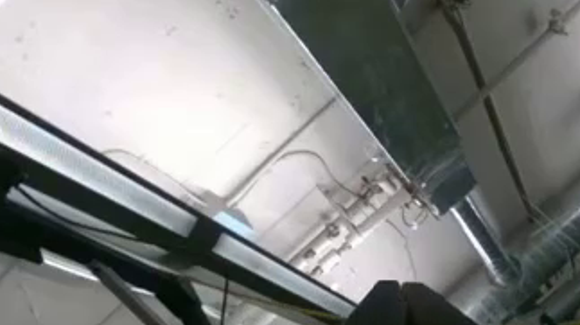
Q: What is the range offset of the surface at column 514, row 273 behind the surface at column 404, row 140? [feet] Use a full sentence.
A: The difference in camera distance, the surface at column 514, row 273 minus the surface at column 404, row 140, is 3.7 feet.
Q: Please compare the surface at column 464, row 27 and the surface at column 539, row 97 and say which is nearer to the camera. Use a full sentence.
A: Between the surface at column 464, row 27 and the surface at column 539, row 97, the one that comes first in depth is the surface at column 464, row 27.
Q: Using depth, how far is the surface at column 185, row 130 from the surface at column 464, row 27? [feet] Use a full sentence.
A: distance from the surface at column 185, row 130 to the surface at column 464, row 27 is roughly 3.8 feet
